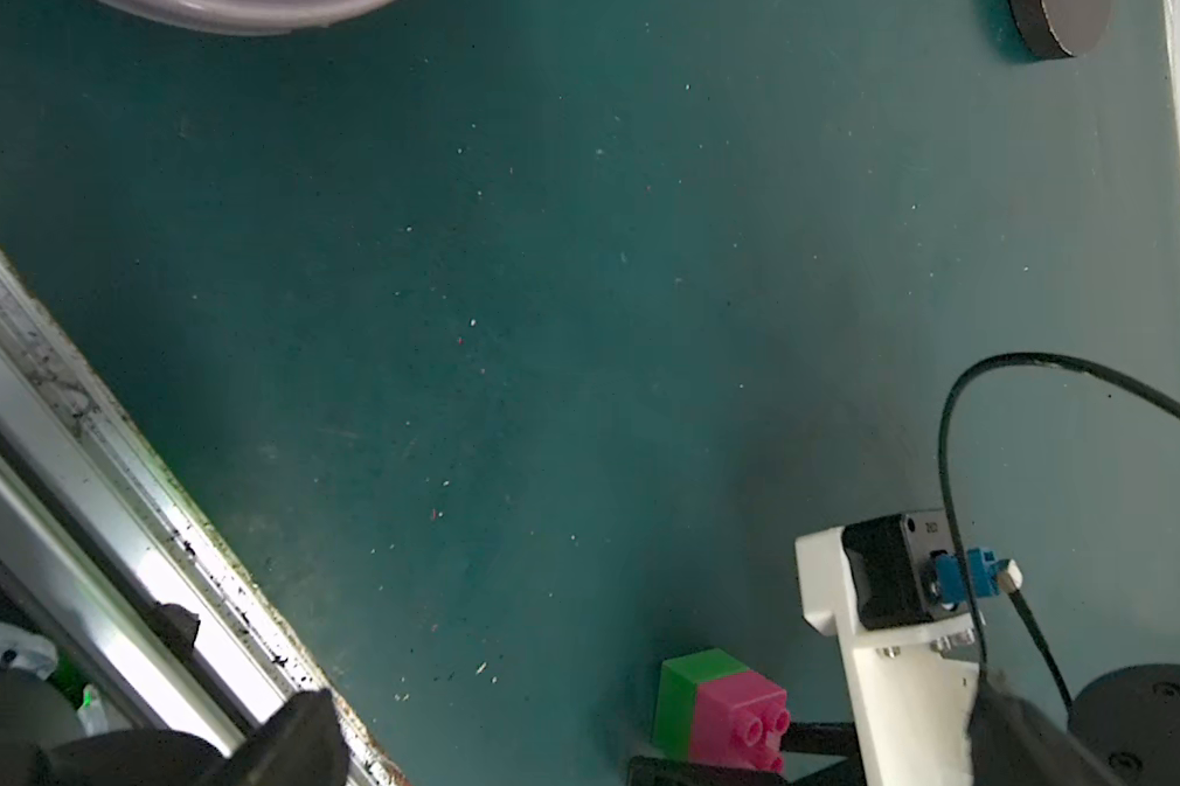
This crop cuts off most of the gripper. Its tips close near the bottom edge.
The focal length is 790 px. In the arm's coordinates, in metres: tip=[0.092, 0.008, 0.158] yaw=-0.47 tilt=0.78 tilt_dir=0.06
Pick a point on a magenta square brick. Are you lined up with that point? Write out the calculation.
Magenta square brick: at (737, 704)
Where the gripper would land if lowered straight down: (292, 450)
Gap right in the image ≈ 0.135 m
Gap up in the image ≈ -0.107 m
Image right, in the arm's axes = (cos(yaw), sin(yaw)) = (cos(-0.47), sin(-0.47)) = (0.892, -0.453)
Image up, in the arm's axes = (-sin(yaw), cos(yaw)) = (0.453, 0.892)
Move = gap right × image right + gap up × image up = 0.135 × (0.892, -0.453) + (-0.107) × (0.453, 0.892) = (0.072, -0.157) m
Goal = tip + move = (0.092, 0.008) + (0.072, -0.157) = (0.164, -0.149) m
Distance to move = √(0.072² + (-0.157)²) = 0.173 m
Lined up (within 0.02 m)? 0.173 ≥ 0.02, so no
